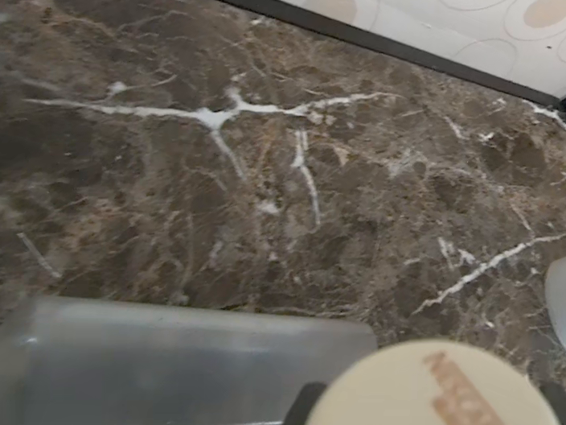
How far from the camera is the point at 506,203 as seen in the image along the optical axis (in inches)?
20.42

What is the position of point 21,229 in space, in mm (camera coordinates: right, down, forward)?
(-120, 3, 309)

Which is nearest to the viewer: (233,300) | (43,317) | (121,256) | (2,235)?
(43,317)

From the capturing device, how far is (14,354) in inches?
9.62

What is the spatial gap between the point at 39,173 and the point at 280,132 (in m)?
0.149

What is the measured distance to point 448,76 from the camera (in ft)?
1.758

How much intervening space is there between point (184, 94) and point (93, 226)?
0.320ft

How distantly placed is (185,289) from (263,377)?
0.076m

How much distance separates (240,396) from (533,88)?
57.4cm

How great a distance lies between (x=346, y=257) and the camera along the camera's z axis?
0.400 metres

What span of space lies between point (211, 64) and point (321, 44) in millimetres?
106

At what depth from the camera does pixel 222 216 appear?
36.2cm

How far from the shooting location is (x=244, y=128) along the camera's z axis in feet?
1.280

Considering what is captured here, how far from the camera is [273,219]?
0.381m

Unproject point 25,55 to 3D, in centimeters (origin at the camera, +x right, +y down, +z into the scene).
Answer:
(-13.6, -8.4, 33.4)

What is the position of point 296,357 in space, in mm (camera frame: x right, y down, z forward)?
(10, 67, 297)

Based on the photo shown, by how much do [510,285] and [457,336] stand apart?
0.090 m

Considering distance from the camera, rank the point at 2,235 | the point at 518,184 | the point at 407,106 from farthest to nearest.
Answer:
1. the point at 518,184
2. the point at 407,106
3. the point at 2,235

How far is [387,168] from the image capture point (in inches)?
17.66

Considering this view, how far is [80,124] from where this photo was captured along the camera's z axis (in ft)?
1.106

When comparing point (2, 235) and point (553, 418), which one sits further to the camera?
point (2, 235)

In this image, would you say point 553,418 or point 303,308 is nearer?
point 553,418

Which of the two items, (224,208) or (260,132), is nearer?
(224,208)
